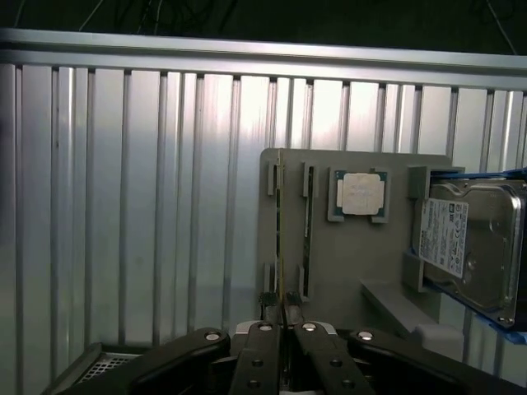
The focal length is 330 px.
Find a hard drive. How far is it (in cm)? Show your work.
Position in the image: (469, 240)
Opposite edges: (469, 179), (469, 307)
Span in pixels = 307 - 179 = 128 px
True span: about 10.2 cm
Distance from the camera = focal length * true span / span in pixels = 330 * 10.2 / 128 = 26.3 cm
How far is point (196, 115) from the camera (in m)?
0.356
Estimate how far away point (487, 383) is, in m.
0.076
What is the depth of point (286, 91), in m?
0.354
